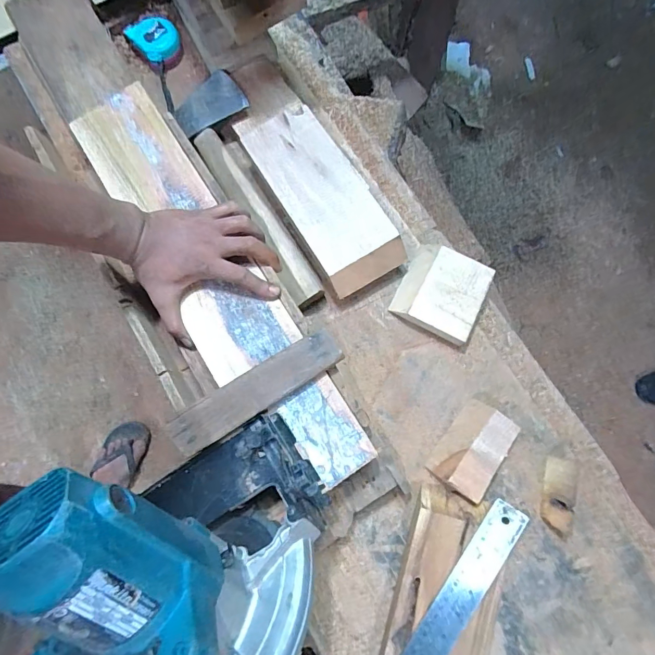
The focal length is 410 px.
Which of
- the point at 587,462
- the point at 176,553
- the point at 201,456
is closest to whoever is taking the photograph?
the point at 176,553

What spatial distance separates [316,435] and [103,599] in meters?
0.22

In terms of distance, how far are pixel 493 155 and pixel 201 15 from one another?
1.32m

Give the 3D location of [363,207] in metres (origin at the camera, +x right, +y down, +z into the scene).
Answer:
(0.046, -0.156, 0.537)

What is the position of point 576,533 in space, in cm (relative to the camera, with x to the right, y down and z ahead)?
(29.2, 24.2, 48.5)

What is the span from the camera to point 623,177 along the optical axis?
1.56 metres

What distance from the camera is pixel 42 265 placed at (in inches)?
47.95

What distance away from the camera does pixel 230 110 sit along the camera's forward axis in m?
0.58

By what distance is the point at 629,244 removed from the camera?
58.55 inches

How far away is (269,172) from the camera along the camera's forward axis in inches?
21.80

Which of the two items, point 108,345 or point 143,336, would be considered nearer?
point 143,336

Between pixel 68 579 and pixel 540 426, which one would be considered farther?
pixel 540 426

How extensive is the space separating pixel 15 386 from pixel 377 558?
118.2cm

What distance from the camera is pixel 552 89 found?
5.343 ft

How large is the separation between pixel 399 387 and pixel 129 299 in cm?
34.2

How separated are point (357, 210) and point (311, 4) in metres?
0.67

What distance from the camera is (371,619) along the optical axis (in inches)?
18.32

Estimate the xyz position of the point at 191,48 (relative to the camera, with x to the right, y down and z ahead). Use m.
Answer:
(-0.212, -0.436, 0.645)

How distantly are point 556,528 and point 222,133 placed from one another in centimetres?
68.8

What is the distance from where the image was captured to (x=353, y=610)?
468 millimetres

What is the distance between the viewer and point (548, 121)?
1.61 m

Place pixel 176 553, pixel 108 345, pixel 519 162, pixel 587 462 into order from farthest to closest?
1. pixel 519 162
2. pixel 108 345
3. pixel 587 462
4. pixel 176 553

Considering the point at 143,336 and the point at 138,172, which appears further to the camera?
the point at 138,172
